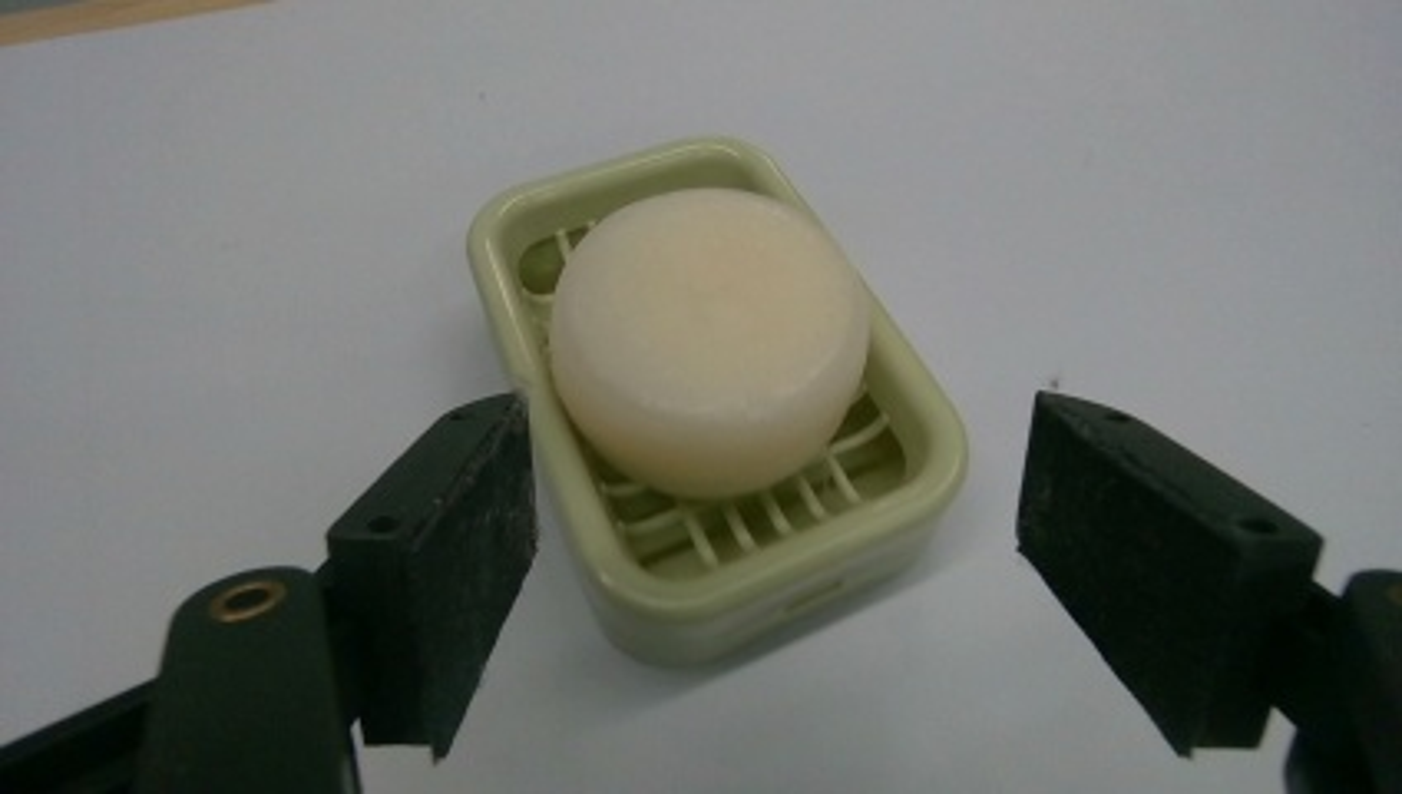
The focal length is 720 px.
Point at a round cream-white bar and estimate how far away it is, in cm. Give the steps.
Position in the image: (712, 339)
Opposite edges: (550, 321), (864, 366)
Size in pixels = √((864 - 550)² + (366 - 321)²) = 317 px
Actual size ≈ 6.6 cm
Depth = focal length · actual size / size in pixels = 720 · 6.6 / 317 = 15.0 cm
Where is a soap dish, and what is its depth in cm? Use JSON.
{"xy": [924, 481], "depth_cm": 14.5}
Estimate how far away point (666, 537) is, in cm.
15.2
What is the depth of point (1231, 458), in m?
0.18
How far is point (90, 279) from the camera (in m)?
0.21
